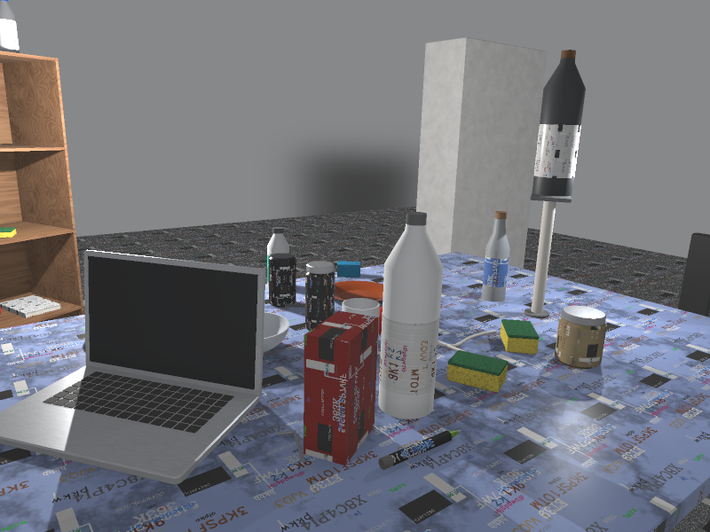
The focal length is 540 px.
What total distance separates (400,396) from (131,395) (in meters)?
0.421

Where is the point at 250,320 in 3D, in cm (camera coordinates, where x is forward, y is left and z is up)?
(85.0, 16.3, -8.6)

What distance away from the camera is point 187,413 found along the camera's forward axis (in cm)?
80.3

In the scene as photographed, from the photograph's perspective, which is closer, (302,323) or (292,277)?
(302,323)

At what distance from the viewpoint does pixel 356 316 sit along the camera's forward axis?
0.763m

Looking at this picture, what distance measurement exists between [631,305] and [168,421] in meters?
1.177

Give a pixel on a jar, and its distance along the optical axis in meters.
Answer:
(319, 293), 1.132 meters

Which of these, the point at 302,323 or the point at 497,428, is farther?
the point at 302,323

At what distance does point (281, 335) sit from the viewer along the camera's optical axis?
3.376ft

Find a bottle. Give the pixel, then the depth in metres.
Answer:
(410,323), 0.791 metres

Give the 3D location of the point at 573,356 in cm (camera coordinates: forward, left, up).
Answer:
(101.9, -41.1, -17.1)

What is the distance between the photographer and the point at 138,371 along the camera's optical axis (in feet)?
3.031

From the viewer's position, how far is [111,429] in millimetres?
758

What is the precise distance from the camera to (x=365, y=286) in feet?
4.822

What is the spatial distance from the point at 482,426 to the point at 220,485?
38.9 centimetres

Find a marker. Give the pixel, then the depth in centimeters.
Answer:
[416,449], 73.1 centimeters

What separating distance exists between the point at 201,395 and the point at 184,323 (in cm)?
12.0

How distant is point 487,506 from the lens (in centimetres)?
64.3

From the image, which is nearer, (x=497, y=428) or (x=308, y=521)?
(x=308, y=521)

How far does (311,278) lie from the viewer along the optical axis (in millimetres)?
1130
